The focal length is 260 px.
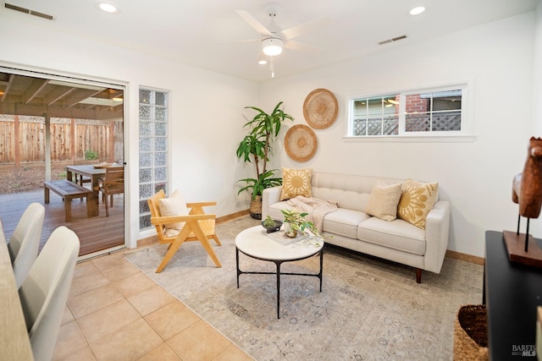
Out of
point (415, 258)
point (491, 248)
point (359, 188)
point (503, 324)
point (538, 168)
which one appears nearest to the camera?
point (503, 324)

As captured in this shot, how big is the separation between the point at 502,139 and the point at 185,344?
3522 mm

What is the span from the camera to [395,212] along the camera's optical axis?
295 cm

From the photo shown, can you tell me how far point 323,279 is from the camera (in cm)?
263

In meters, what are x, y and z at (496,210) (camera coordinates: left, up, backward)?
(-2.43, -0.32, -2.78)

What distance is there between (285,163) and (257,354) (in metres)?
3.40

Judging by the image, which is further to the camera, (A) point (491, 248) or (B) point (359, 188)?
(B) point (359, 188)

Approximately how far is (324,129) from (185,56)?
2303mm

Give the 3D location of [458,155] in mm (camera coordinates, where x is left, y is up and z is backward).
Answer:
(-2149, 291, -2963)

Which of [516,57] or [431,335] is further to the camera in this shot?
[516,57]

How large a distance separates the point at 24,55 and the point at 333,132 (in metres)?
3.73

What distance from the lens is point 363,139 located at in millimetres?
3707

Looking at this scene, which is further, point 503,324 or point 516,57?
point 516,57

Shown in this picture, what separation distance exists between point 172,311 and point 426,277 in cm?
246

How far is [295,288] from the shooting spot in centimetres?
245

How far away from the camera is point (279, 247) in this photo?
222 centimetres

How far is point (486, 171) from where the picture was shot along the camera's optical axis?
2811 millimetres

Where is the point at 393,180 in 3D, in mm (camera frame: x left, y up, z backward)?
(-1571, 0, -3320)

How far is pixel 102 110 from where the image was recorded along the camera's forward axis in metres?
3.65

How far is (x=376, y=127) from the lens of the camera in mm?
3713

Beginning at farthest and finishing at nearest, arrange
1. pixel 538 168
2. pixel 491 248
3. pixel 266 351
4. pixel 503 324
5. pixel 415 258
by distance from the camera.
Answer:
pixel 415 258, pixel 266 351, pixel 491 248, pixel 538 168, pixel 503 324

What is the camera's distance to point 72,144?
3.75 m

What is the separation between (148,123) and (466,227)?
4220mm
